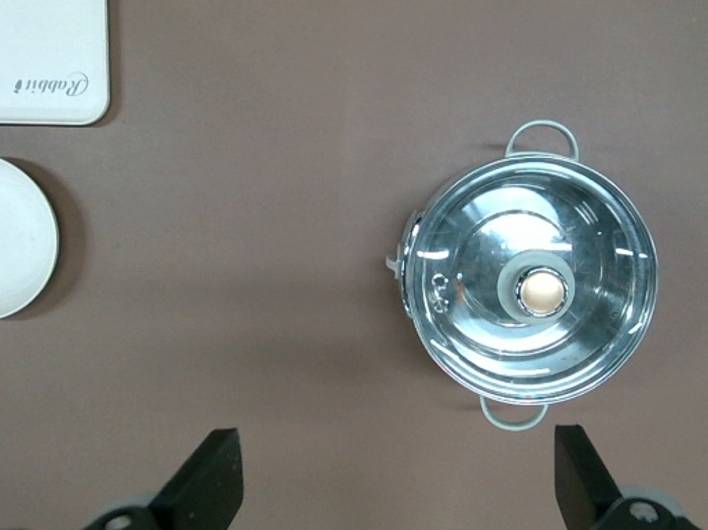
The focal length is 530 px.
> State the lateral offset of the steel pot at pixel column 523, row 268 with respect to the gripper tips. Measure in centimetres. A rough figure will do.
9 cm right or so.
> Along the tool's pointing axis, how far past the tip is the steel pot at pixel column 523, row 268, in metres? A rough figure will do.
The steel pot at pixel column 523, row 268: 0.31 m.
